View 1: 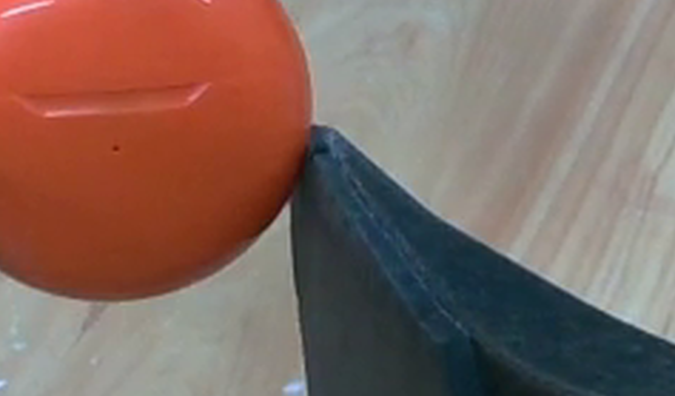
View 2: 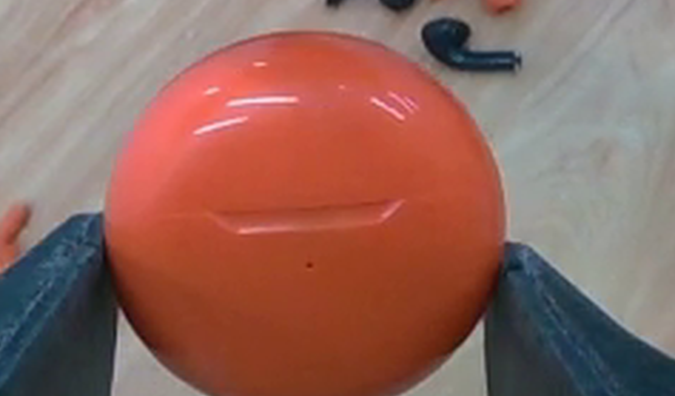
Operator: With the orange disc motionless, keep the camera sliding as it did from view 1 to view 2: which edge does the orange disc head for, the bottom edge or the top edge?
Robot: The bottom edge.
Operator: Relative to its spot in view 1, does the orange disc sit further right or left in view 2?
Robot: Right.
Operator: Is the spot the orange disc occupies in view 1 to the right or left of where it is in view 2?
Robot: Left.
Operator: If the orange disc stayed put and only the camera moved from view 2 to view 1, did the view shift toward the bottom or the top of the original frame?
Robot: The bottom.
